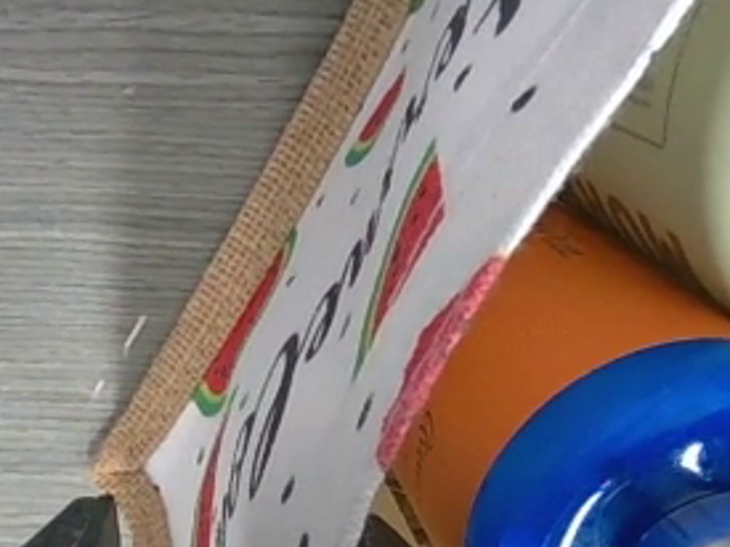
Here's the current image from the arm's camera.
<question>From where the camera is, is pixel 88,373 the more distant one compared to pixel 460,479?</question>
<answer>Yes</answer>
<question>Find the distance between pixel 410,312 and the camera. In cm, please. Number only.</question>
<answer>11.7</answer>
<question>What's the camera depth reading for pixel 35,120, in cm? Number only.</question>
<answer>22.9</answer>
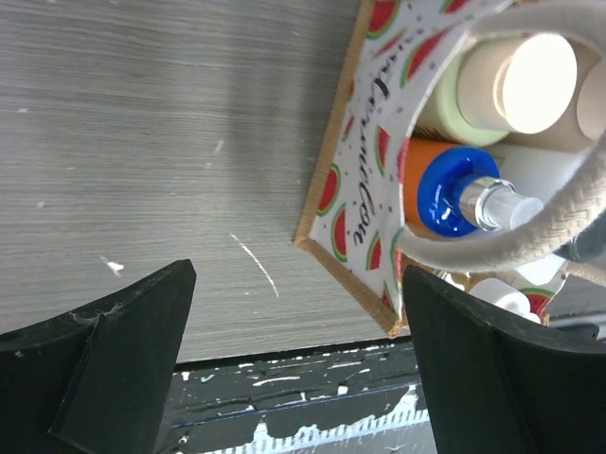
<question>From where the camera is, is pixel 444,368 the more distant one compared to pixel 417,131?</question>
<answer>No</answer>
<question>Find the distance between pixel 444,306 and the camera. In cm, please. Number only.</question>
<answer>10.8</answer>
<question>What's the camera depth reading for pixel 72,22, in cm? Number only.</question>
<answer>24.0</answer>
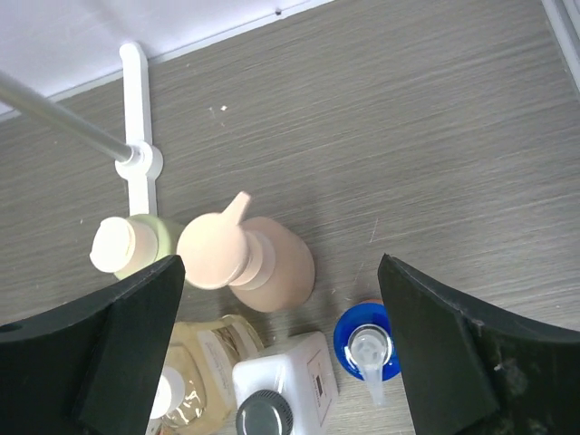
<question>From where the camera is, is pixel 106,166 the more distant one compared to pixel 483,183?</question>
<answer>Yes</answer>
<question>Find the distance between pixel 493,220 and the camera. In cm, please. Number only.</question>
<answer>36.8</answer>
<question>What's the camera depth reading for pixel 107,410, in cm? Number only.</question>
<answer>8.9</answer>
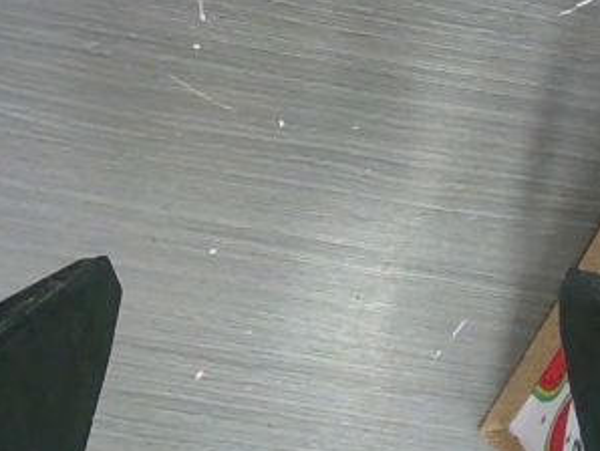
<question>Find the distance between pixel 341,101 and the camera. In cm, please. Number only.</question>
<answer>38.8</answer>
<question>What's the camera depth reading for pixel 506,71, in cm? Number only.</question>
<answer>38.2</answer>
